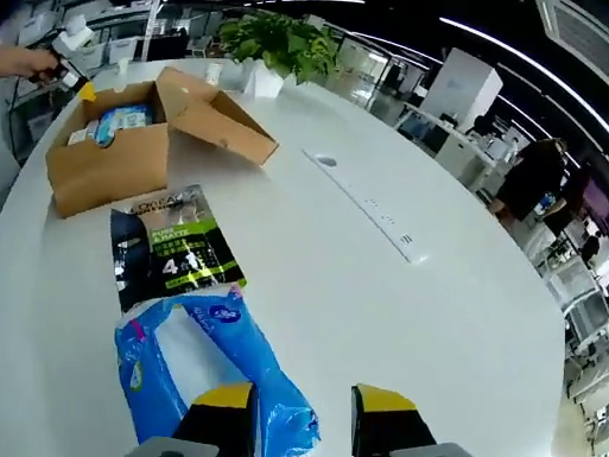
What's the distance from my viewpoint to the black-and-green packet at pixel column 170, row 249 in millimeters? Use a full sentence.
The black-and-green packet at pixel column 170, row 249 sits 217 mm from the camera.
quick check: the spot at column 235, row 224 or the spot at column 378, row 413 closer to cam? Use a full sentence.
Between the spot at column 235, row 224 and the spot at column 378, row 413, the one more in the foreground is the spot at column 378, row 413.
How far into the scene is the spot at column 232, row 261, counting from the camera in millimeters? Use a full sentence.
Seen from the camera, the spot at column 232, row 261 lies at a depth of 232 mm.
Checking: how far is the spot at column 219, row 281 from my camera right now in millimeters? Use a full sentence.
The depth of the spot at column 219, row 281 is 212 mm.
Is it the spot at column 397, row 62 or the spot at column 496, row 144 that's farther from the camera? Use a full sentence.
As for the spot at column 397, row 62 and the spot at column 496, row 144, the farther away is the spot at column 397, row 62.
